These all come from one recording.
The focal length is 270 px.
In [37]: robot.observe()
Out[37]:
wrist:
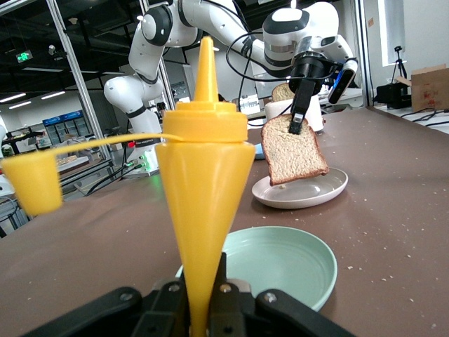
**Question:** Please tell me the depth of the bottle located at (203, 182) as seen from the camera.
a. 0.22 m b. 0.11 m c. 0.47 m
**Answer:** b.

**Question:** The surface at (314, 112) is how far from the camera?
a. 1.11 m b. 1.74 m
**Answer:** a.

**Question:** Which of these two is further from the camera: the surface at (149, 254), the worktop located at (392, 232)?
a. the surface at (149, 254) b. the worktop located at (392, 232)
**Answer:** a.

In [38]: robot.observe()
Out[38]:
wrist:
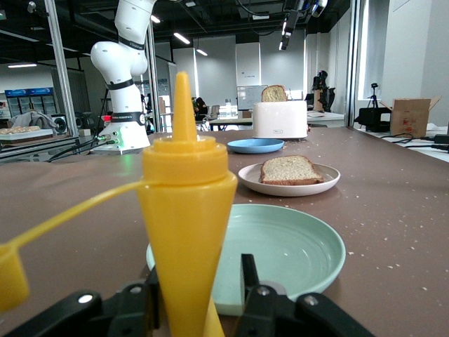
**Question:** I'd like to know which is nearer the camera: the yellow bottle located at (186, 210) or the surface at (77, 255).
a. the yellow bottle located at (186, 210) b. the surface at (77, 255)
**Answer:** a.

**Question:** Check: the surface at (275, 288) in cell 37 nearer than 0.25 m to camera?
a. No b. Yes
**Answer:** a.

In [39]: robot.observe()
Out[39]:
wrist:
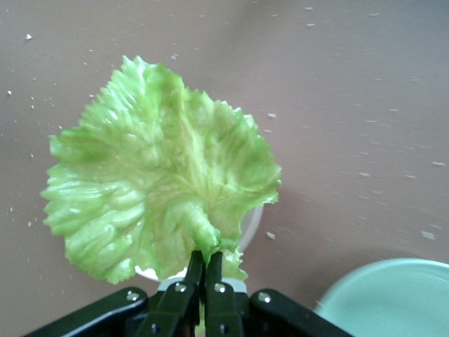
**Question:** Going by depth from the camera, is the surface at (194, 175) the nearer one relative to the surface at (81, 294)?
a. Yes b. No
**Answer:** a.

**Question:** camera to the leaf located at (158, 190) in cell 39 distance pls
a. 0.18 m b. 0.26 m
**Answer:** a.

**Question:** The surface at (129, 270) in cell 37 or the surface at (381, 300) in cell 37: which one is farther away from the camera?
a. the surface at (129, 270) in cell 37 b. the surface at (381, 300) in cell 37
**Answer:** a.

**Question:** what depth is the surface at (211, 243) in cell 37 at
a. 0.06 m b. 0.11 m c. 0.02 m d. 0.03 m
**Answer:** b.

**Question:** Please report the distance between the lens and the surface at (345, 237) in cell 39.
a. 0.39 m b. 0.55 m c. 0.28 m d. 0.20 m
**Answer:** c.

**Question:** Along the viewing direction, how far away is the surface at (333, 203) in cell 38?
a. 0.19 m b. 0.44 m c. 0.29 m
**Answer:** b.

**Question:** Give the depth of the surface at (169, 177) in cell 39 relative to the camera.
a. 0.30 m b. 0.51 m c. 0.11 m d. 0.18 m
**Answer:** d.

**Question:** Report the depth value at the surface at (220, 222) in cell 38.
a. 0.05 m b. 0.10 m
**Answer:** b.

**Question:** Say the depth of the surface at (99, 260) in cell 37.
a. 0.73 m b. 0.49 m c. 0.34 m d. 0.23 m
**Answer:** b.

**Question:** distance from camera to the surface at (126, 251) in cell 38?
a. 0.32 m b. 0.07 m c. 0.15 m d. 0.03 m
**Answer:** a.

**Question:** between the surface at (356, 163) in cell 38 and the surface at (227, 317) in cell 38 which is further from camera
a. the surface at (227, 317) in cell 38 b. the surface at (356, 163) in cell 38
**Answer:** b.

